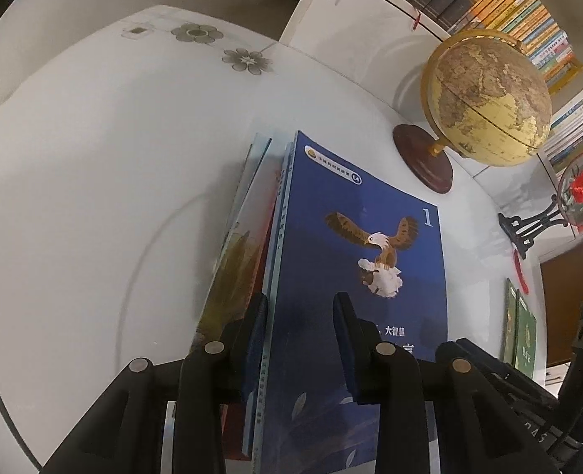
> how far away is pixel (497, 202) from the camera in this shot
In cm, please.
About 49.0 cm.
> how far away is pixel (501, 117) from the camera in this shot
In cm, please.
About 19.0 cm.
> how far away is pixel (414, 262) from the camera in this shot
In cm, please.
About 19.1 cm.
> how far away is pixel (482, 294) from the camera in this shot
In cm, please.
About 31.1 cm.
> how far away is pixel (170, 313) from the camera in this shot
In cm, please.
About 15.4 cm.
